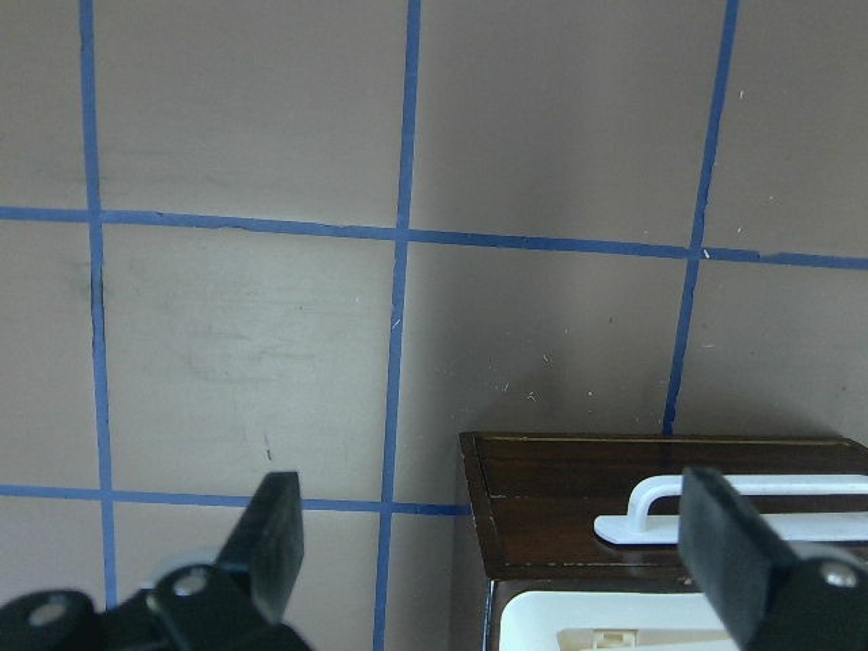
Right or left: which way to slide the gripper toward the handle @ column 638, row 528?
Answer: right
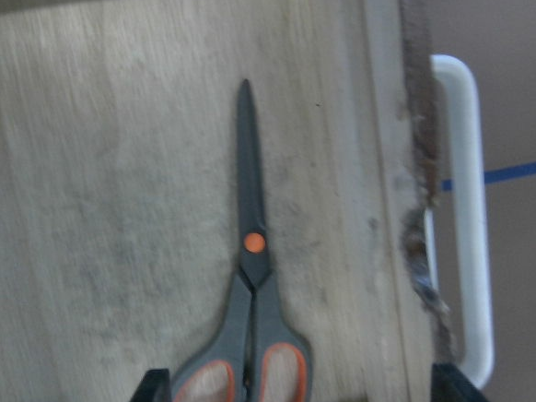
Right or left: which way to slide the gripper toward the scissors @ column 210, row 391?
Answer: left
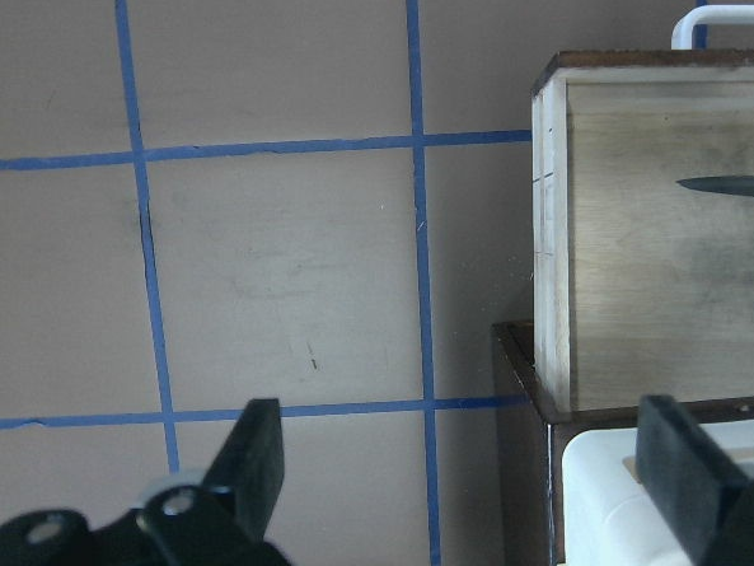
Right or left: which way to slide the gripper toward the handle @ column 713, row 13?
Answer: right
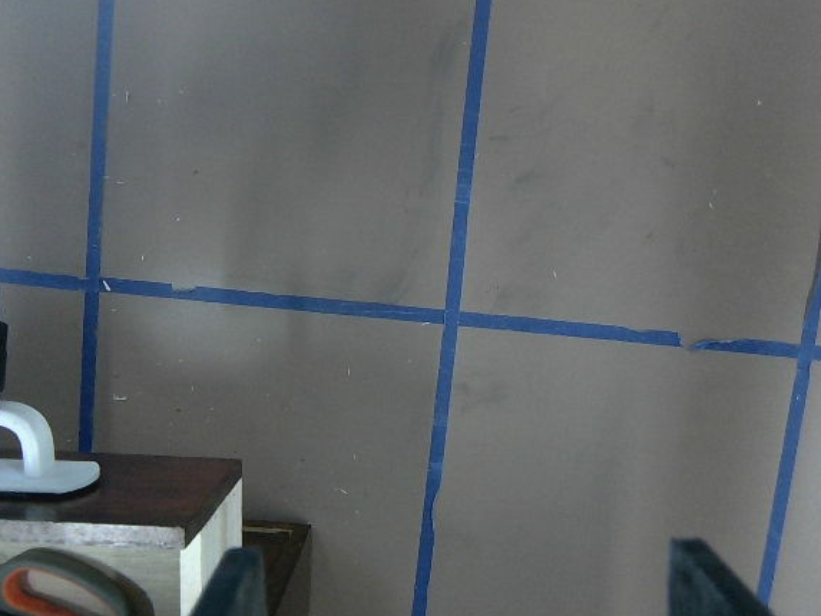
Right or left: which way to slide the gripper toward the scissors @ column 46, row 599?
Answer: left
